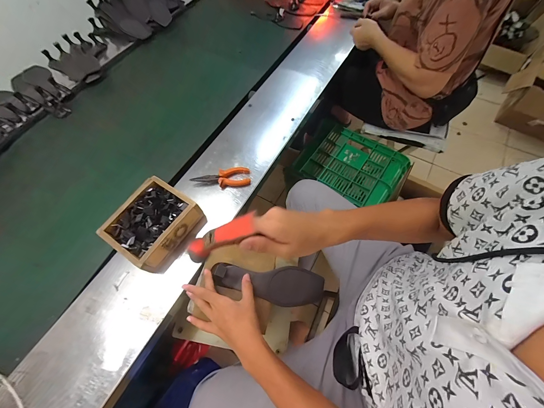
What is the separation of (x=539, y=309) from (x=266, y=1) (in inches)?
55.98

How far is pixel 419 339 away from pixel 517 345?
88 mm

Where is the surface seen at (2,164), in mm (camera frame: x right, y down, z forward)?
(-799, -116, 691)

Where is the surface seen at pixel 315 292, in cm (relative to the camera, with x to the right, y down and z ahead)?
(9.0, 18.6, 48.8)

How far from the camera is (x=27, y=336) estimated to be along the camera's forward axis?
0.591 meters

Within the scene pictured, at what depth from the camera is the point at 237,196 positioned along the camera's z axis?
625mm

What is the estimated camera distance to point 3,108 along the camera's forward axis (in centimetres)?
73.7

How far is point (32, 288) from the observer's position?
642mm

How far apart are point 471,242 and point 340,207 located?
1.436 ft

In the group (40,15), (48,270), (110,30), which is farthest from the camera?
(40,15)

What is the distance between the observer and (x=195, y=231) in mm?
582

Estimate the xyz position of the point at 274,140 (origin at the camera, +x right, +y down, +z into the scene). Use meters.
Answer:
(0.009, -0.189, 0.699)

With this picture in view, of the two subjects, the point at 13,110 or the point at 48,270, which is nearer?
the point at 48,270

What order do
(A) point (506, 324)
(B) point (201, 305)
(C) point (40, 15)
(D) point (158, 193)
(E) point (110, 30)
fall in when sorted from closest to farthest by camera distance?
(A) point (506, 324), (B) point (201, 305), (D) point (158, 193), (E) point (110, 30), (C) point (40, 15)

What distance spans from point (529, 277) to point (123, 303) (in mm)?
633

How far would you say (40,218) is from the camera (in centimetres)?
68.9

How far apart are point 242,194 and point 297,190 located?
0.189m

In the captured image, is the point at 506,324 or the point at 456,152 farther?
the point at 456,152

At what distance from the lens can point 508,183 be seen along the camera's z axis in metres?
0.260

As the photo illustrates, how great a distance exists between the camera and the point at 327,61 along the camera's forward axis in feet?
2.797

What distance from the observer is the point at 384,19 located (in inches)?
32.06

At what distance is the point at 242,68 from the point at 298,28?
1.047 feet
